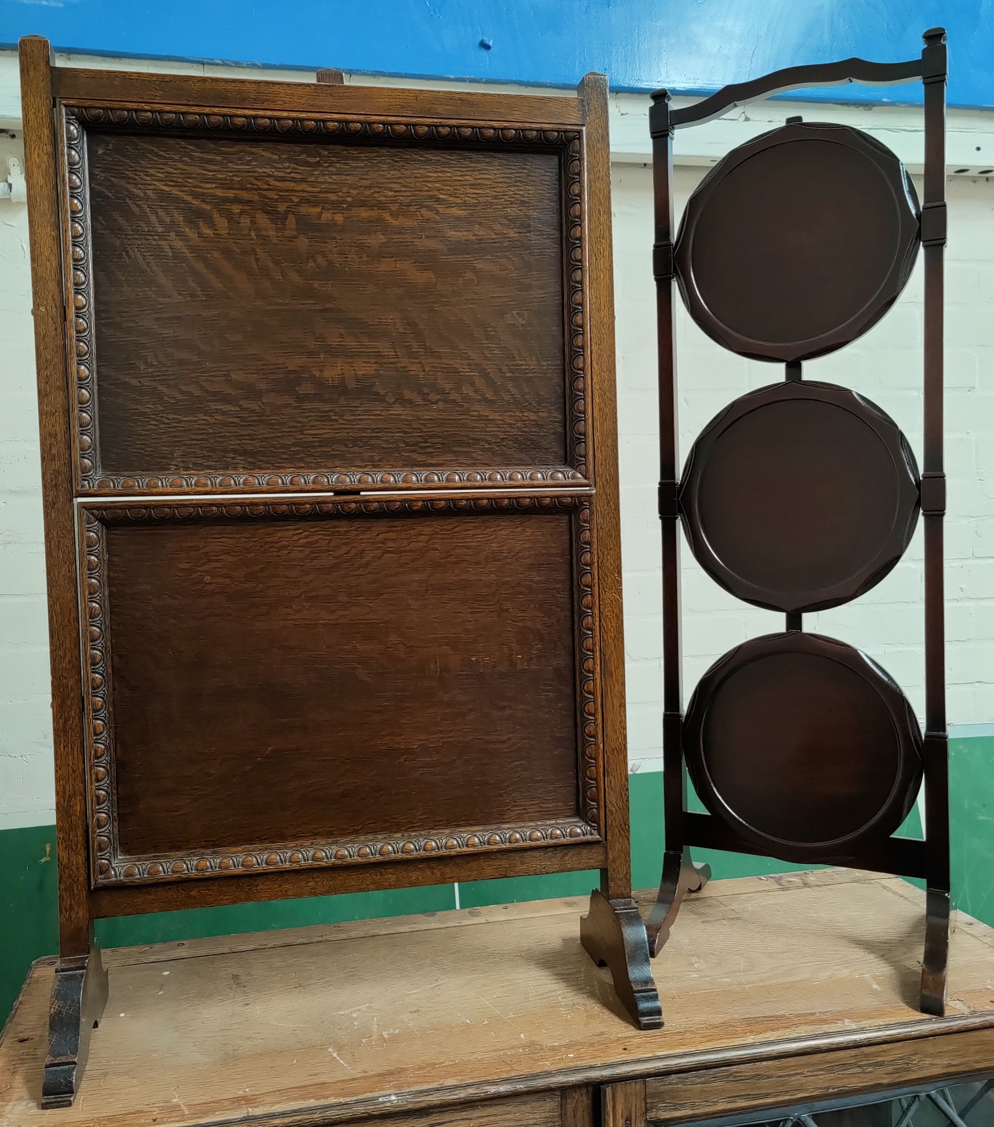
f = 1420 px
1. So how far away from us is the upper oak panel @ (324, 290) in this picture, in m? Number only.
1.277
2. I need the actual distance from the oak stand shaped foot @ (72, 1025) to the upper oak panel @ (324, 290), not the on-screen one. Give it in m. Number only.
0.676
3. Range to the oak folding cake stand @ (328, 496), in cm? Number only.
127.8
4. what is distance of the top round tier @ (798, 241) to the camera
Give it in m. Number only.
1.362
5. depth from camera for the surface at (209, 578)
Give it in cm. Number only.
126.8
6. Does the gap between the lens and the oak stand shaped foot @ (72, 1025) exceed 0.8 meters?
Yep.
